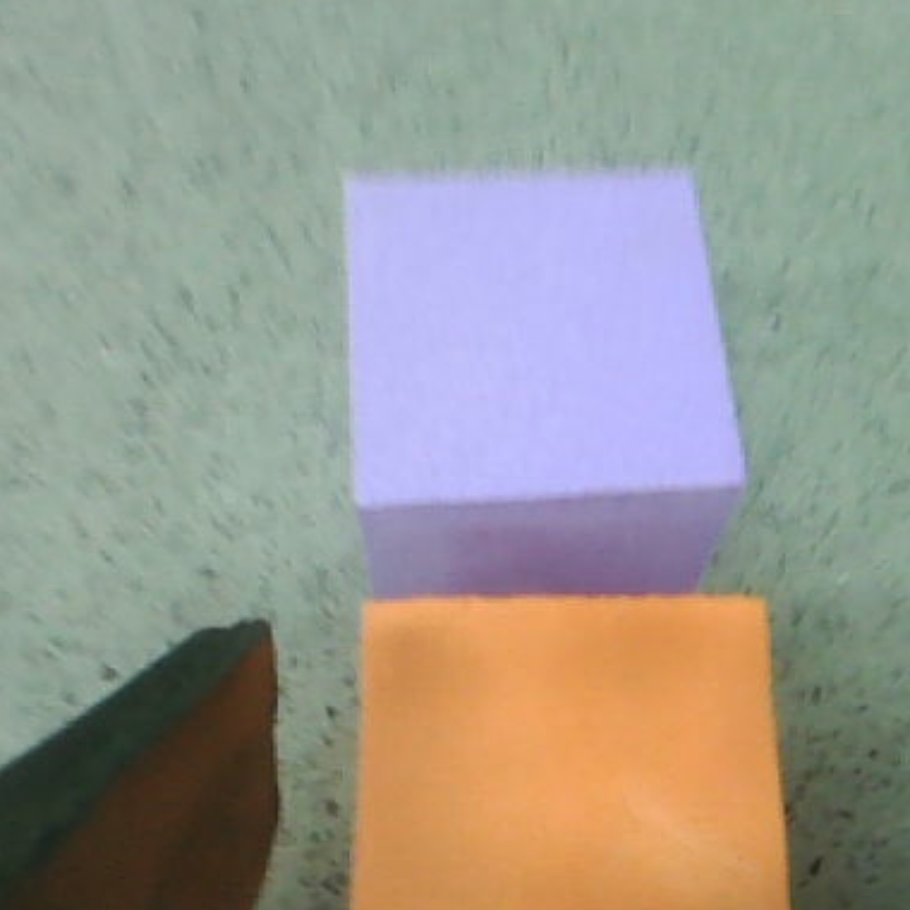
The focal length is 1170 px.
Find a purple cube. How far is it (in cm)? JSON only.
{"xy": [547, 446], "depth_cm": 18.2}
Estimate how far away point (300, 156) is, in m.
0.280
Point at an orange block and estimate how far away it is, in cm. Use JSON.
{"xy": [573, 872], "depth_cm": 15.4}
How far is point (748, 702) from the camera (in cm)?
16.7
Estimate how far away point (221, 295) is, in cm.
25.9
